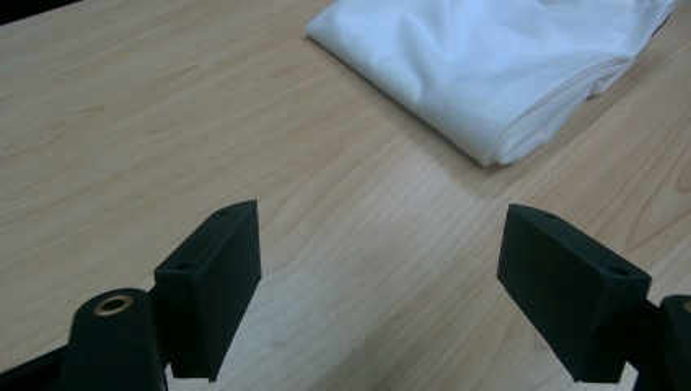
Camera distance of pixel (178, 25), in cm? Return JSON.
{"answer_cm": 30.9}
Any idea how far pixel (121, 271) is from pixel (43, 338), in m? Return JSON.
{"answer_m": 0.037}
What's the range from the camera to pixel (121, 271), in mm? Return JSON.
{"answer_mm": 165}
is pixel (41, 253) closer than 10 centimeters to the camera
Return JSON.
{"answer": false}
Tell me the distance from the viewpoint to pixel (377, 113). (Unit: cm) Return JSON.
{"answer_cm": 22.2}
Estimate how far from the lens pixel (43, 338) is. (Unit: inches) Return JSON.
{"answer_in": 5.9}
